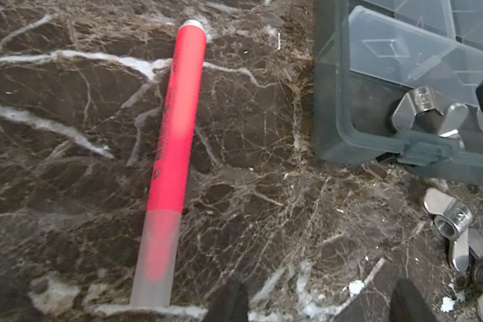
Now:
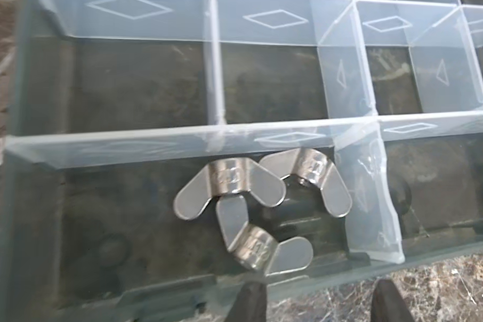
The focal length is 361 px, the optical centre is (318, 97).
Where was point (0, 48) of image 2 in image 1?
out of view
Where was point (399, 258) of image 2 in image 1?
out of view
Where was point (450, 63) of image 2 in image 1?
out of view
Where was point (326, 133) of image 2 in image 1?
out of view
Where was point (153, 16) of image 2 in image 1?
out of view
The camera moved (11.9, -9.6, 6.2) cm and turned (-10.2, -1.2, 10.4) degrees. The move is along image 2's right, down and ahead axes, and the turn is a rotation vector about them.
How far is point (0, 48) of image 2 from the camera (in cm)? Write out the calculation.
Match in image 1: out of view, so can't triangulate
Depth by eye ≈ 18.1 cm
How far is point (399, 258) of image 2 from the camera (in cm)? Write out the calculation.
Match in image 1: out of view, so can't triangulate
Depth by eye ≈ 15.8 cm
